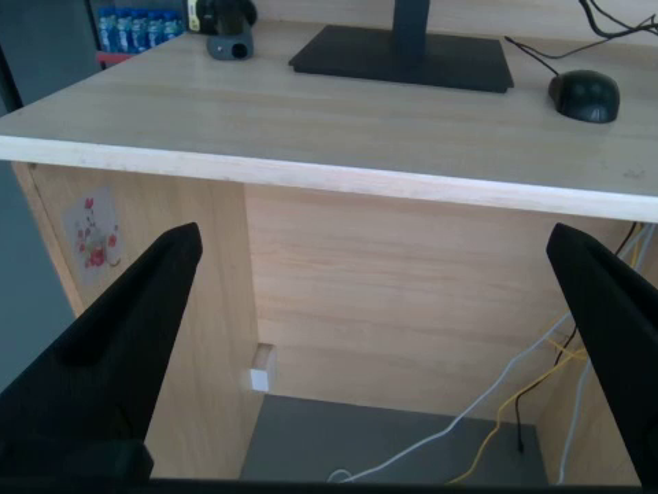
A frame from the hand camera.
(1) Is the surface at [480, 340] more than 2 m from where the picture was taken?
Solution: No.
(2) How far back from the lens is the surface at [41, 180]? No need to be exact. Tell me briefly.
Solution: About 0.38 m from the camera.
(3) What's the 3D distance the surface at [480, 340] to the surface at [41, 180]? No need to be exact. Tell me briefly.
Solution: roughly 0.86 m
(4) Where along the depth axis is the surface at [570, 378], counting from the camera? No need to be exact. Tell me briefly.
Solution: Depth: 0.93 m.
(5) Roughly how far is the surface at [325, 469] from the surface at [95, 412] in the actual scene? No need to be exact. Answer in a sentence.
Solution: I'd say 1.07 m.
